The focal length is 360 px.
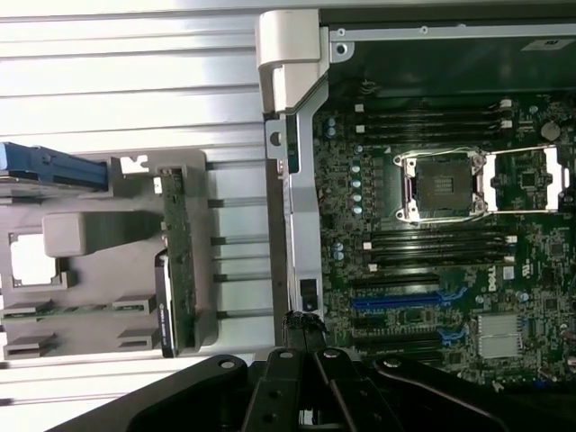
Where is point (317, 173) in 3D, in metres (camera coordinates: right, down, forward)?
(0.030, -0.047, 0.359)

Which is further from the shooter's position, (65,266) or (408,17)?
(65,266)

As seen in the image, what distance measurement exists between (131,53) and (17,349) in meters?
0.32

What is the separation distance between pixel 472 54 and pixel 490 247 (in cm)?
20.1

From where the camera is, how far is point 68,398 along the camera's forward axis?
1.246 feet

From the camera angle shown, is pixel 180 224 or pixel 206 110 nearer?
pixel 180 224

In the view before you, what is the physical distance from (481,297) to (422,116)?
198mm

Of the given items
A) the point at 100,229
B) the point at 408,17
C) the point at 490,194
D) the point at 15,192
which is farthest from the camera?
the point at 490,194

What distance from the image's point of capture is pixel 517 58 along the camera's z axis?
0.856ft

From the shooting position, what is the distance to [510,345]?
1.200 feet

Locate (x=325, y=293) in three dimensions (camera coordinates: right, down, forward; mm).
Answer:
(39, 76, 364)

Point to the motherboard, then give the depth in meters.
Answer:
[432, 224], 0.363 meters

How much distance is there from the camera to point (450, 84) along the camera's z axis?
322 millimetres

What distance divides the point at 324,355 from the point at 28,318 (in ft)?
1.17

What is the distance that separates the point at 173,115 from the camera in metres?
0.37

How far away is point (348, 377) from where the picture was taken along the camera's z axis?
95 mm

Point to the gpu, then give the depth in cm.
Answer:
(184, 261), 32.2 cm

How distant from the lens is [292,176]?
0.23 meters

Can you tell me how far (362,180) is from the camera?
360 mm
